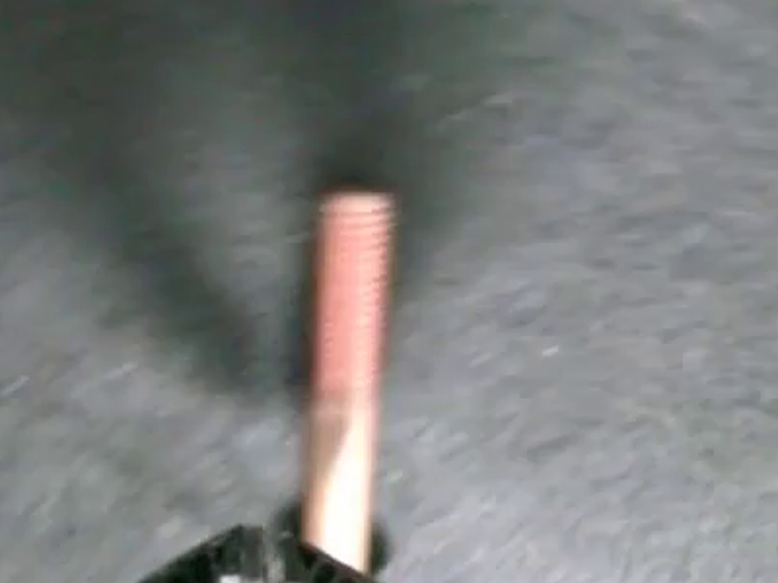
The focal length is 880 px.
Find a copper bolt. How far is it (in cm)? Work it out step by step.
Position in the image: (347, 352)
Endpoints: (310, 378), (378, 383)
Size in the image = √((378 − 310)² + (383 − 378)²) = 68 px
Real size ≈ 1.1 cm
Distance = focal length × real size / size in the image = 880 × 1.1 / 68 = 14.2 cm
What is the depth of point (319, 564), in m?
0.119
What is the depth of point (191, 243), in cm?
13.2
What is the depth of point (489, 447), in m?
0.146
